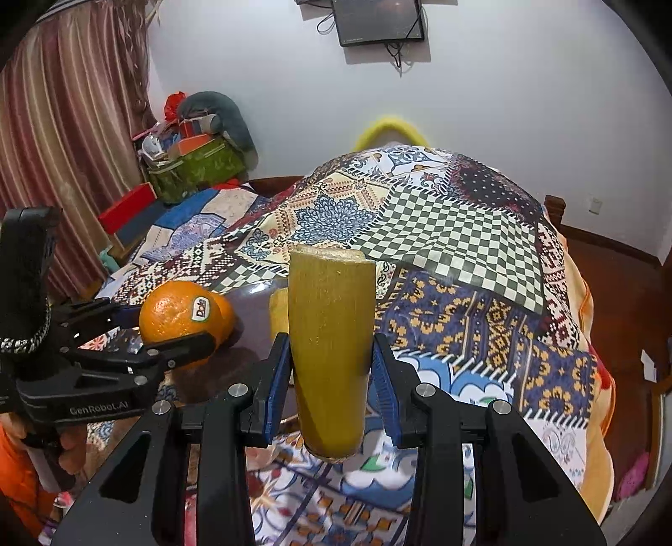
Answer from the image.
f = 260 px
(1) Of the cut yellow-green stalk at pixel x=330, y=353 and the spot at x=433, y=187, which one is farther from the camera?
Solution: the spot at x=433, y=187
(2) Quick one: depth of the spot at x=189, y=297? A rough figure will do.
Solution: 163 mm
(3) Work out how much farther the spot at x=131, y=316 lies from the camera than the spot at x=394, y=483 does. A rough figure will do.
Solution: 31 mm
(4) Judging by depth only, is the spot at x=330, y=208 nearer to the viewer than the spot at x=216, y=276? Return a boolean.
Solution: false
